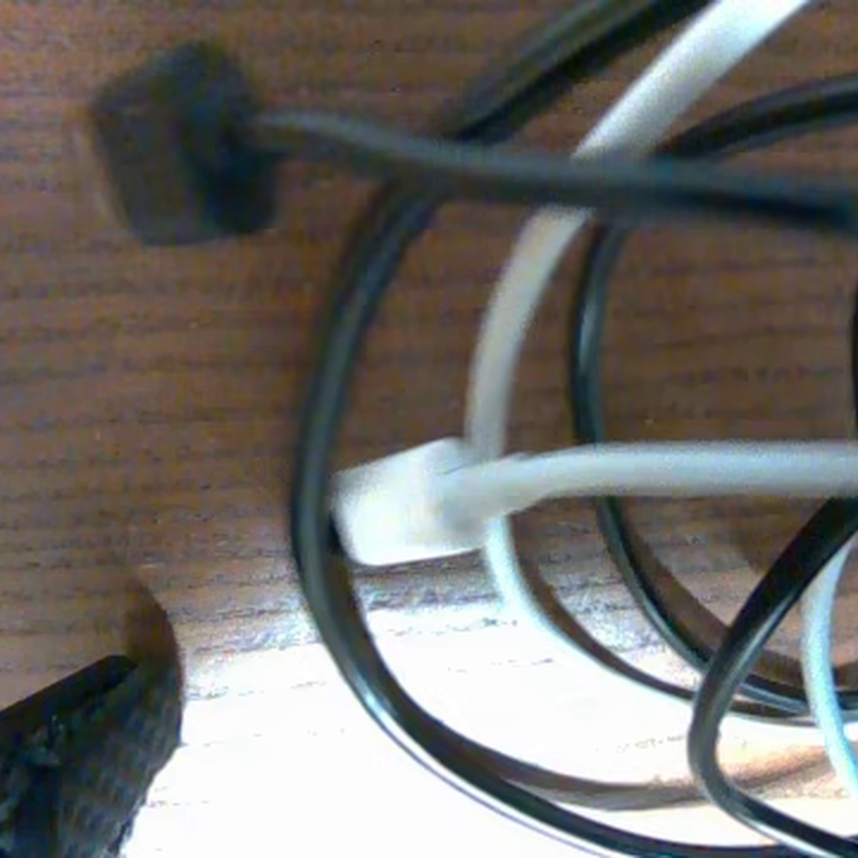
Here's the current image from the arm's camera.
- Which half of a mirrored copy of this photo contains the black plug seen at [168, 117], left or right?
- Right.
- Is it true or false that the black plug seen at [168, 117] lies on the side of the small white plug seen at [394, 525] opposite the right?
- True.
